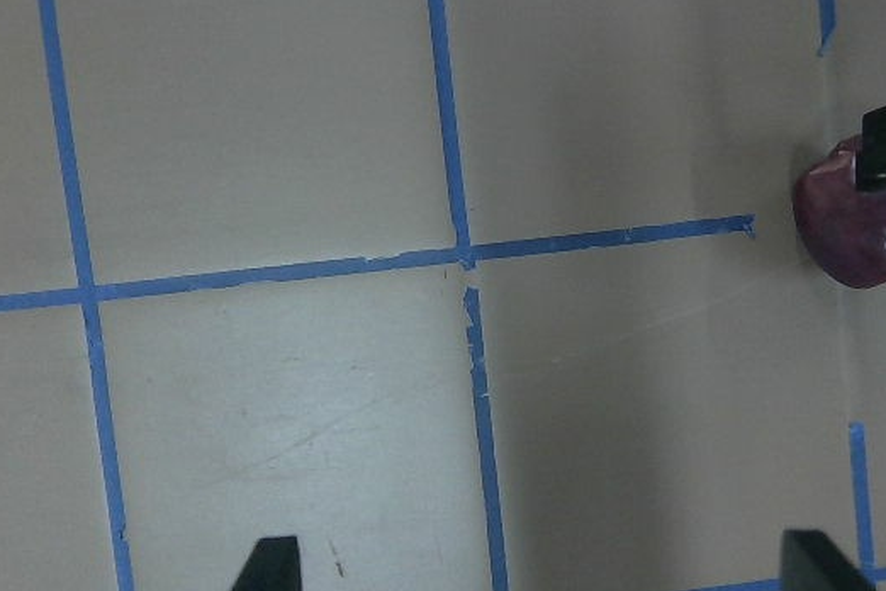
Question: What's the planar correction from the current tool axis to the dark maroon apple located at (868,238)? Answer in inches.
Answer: right: 8.1 inches; up: 1.6 inches

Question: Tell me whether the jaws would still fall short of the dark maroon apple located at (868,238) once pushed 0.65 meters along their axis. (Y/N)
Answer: N

